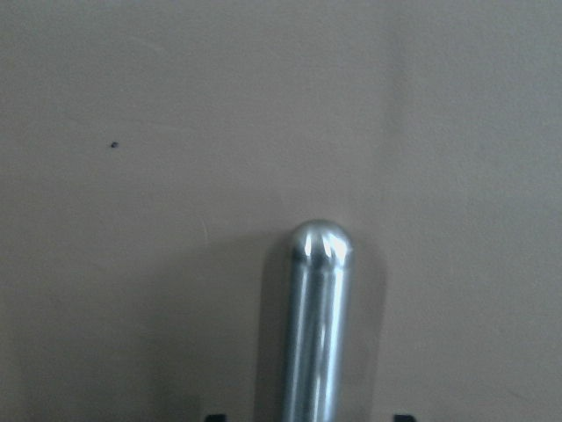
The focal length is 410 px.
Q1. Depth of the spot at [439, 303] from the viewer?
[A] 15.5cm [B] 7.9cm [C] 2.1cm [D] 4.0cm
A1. [A]

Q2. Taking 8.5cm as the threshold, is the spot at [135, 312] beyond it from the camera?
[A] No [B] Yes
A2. [B]

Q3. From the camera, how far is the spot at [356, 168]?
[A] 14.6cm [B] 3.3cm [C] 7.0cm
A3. [A]

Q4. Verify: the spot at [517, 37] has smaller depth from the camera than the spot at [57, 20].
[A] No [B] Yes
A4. [B]

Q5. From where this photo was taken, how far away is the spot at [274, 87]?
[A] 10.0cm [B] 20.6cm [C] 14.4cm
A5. [C]

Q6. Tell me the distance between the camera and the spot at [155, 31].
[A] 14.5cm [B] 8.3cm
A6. [A]

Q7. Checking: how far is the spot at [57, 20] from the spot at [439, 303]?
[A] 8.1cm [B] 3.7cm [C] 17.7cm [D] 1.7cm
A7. [C]

